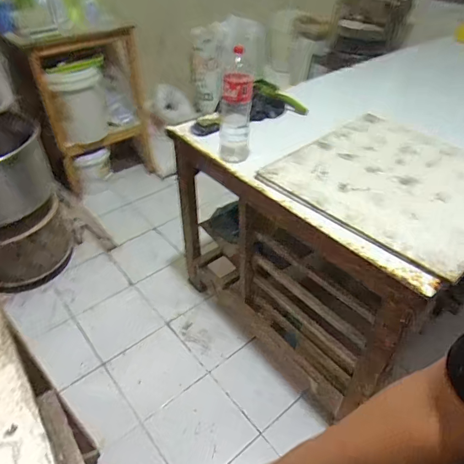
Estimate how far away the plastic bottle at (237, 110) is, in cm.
113.1
